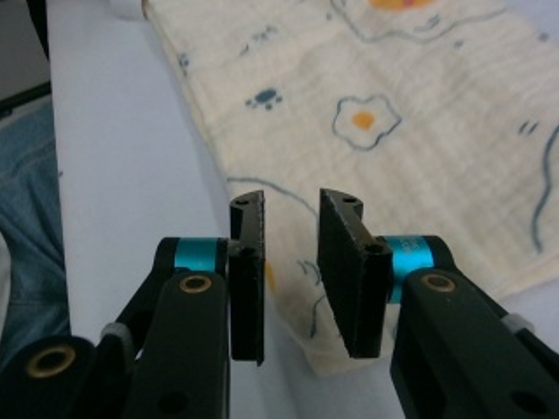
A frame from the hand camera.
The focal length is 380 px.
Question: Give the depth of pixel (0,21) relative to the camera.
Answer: 1678 mm

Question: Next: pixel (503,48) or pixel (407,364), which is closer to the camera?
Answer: pixel (407,364)

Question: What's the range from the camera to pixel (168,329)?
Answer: 57 mm

